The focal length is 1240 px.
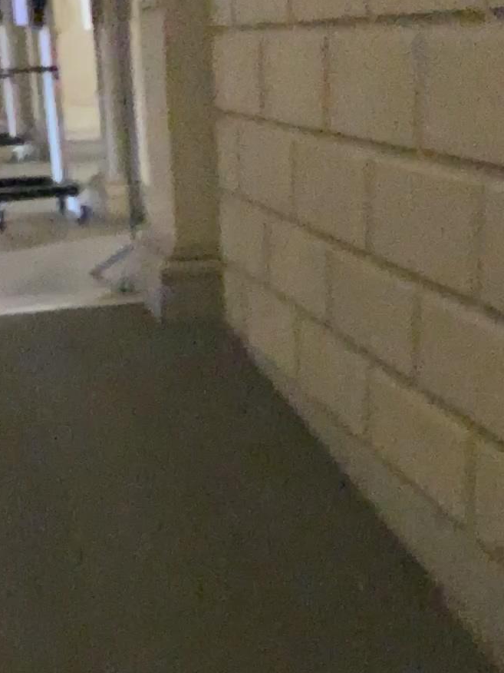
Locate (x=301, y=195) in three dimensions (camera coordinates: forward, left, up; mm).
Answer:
(3813, -150, 421)

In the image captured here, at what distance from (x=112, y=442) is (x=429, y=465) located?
120 cm

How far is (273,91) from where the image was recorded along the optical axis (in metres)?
4.01

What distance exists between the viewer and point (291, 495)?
3.47 m

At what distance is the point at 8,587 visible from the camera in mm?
2983

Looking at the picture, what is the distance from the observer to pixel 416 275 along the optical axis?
297 centimetres

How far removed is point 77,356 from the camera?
181 inches

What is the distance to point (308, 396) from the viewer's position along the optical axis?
3918mm

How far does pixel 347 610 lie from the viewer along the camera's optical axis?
288 centimetres

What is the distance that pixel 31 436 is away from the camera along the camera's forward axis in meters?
3.88

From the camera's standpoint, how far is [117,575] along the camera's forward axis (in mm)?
3039

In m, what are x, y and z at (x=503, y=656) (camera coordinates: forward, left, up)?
(2.63, -0.54, -0.69)

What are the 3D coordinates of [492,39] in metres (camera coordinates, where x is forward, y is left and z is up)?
(2.49, -0.46, 0.57)
